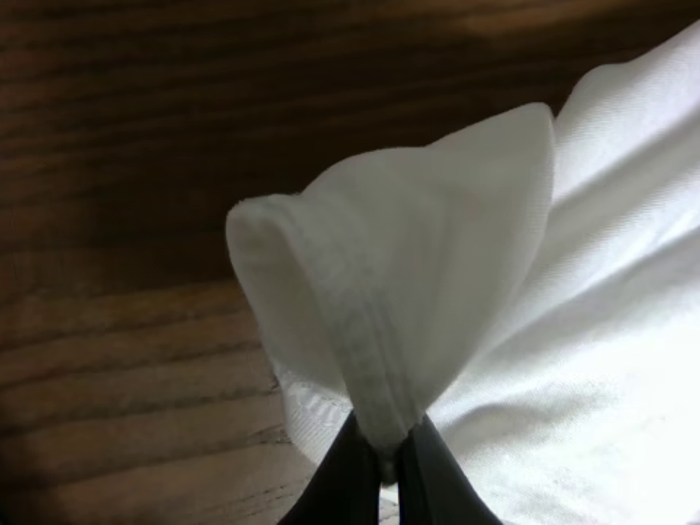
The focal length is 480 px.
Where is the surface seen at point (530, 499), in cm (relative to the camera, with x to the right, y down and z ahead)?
(5.8, 7.6, 14.7)

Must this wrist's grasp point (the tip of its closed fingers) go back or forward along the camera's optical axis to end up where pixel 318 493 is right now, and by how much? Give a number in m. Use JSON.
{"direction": "back", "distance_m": 0.034}

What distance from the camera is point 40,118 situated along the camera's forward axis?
108mm

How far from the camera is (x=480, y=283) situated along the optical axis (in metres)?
0.12

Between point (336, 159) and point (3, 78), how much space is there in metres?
0.07

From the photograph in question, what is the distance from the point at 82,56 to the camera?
10.7 cm

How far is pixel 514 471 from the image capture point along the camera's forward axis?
14.2cm

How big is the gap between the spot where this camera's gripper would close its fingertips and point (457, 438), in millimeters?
51

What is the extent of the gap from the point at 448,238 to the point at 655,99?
0.07 m

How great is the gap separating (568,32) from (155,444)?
0.15 m

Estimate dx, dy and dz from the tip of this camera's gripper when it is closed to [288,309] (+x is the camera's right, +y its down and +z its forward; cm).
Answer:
(-2.2, -2.2, 2.6)

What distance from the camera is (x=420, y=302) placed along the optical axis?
120 millimetres

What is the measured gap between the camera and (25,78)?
10.6 cm

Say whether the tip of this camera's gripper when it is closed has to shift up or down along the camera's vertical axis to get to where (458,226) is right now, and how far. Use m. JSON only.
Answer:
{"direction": "up", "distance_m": 0.043}

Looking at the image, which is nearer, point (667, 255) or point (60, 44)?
point (60, 44)

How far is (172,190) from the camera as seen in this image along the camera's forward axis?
4.53 inches

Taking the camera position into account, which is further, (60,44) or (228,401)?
(228,401)

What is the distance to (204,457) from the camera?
131mm

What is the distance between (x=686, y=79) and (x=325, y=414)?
130 millimetres

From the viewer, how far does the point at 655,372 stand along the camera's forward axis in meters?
0.14

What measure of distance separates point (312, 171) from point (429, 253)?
1.41 inches

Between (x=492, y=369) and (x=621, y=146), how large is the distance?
0.230ft

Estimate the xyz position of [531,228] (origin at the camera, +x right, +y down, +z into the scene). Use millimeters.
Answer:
(47, -9, 120)

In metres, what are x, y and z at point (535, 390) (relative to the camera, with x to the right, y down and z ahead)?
(0.055, 0.038, 0.135)
